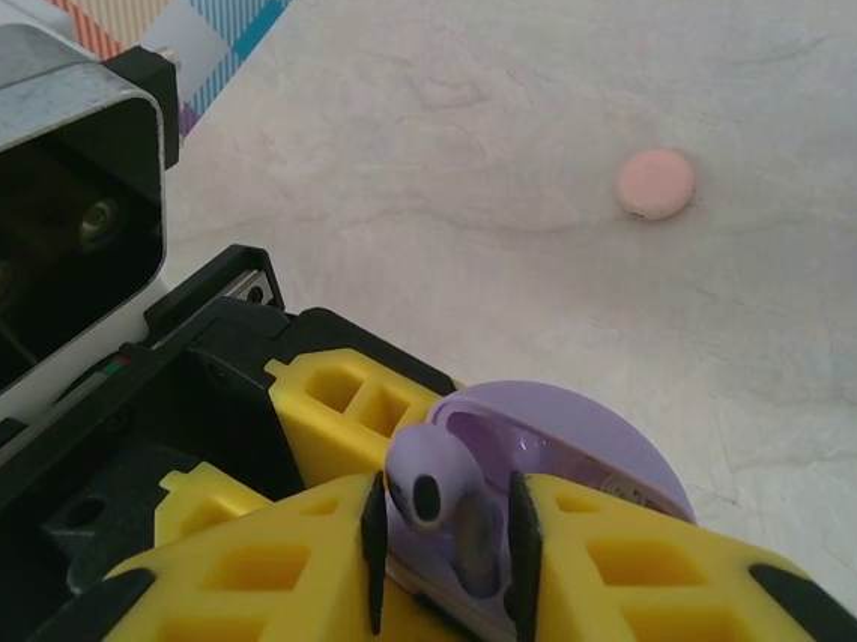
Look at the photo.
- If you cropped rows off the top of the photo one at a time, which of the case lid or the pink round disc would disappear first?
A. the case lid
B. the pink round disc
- B
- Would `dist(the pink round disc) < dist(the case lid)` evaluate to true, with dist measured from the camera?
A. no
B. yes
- A
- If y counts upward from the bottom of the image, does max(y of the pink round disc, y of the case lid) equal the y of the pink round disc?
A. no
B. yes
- B
